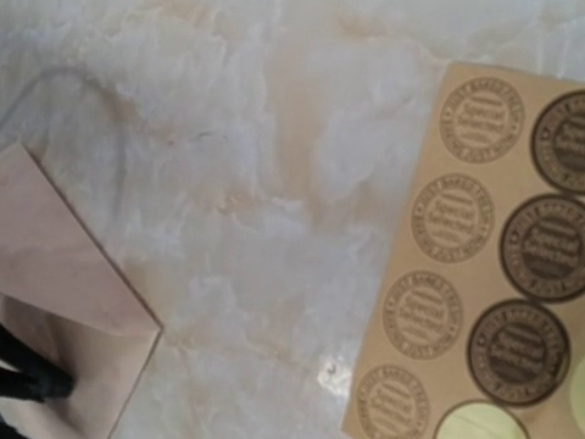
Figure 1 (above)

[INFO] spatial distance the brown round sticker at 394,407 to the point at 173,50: 170mm
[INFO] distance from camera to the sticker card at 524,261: 154mm
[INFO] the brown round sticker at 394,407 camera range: 173mm
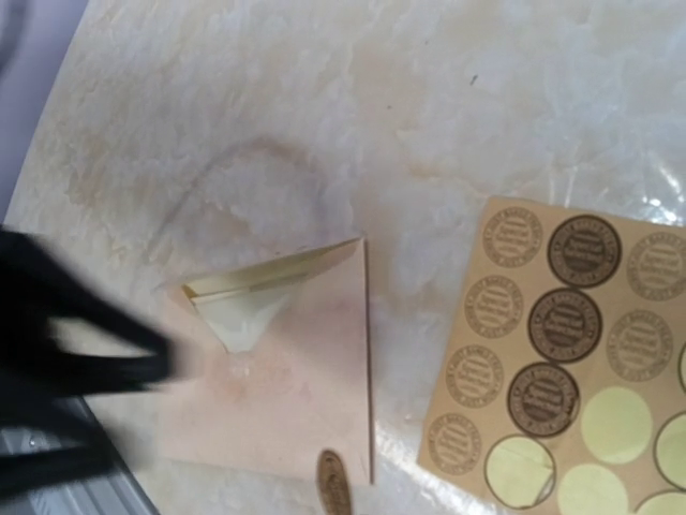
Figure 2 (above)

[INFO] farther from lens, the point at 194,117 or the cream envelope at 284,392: the point at 194,117
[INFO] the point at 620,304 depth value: 178mm
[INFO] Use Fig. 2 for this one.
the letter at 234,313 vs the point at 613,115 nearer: the point at 613,115
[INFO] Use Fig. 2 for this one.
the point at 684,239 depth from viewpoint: 168mm
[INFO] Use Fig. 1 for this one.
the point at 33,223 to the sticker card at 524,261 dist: 250mm
